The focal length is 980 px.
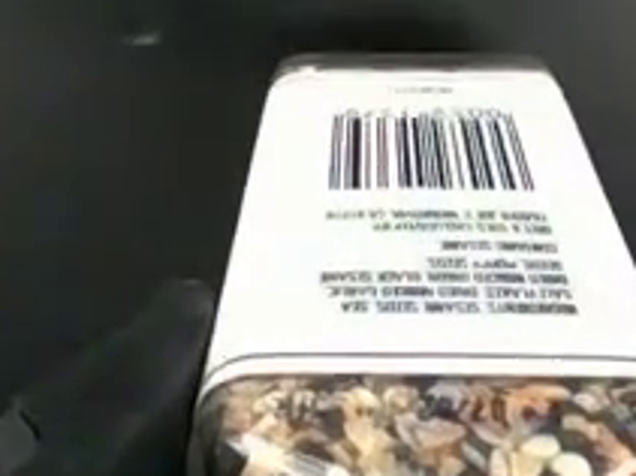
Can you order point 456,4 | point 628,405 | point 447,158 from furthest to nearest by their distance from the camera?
point 456,4, point 447,158, point 628,405

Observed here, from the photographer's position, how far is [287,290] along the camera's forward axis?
8.5cm

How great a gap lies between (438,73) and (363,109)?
0.055 ft

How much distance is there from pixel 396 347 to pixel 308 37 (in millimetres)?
91

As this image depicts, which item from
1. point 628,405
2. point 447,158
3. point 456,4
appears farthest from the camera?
point 456,4

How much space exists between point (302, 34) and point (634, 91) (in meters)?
0.058

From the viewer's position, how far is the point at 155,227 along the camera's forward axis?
0.174 metres

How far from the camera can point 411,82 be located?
0.123m

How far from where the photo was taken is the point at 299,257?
0.089m

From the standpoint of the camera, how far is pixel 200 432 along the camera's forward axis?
0.078m

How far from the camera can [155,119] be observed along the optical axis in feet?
0.537

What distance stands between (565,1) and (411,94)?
52mm

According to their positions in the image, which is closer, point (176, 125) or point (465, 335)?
point (465, 335)

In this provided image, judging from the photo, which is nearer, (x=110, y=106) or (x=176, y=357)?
(x=176, y=357)

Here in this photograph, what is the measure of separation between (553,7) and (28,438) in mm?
118

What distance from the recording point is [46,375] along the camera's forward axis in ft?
0.615

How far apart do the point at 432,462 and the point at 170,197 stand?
10.8 cm

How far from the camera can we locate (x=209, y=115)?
0.537 feet

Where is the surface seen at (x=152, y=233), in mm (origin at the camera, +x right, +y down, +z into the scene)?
(-29, -1, 174)

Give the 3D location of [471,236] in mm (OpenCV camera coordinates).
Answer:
(14, 0, 91)

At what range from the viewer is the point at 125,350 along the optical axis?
3.39 inches

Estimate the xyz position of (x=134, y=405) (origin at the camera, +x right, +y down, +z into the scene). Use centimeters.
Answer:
(-1.4, 1.3, 7.5)
